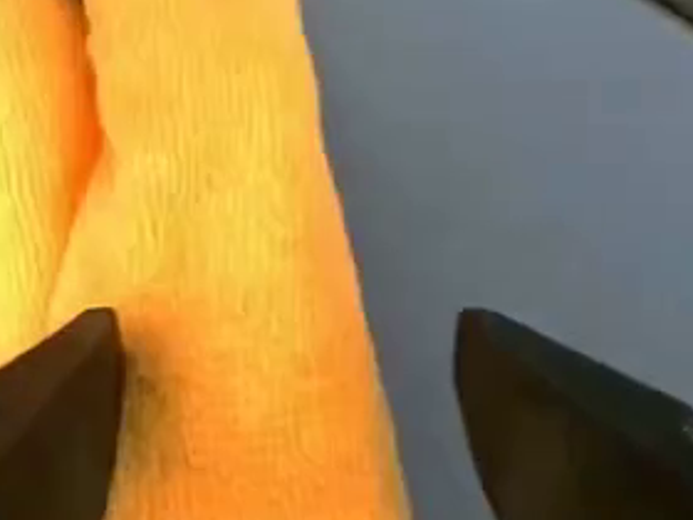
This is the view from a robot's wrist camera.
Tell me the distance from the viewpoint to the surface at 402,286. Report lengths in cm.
around 14.7 cm
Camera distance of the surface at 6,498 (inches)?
around 2.5 in
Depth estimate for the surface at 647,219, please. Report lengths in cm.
around 15.5 cm
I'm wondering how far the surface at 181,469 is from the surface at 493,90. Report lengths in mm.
around 92 mm
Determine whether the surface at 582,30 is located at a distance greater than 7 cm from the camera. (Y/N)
Y
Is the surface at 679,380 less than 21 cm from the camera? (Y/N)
Y
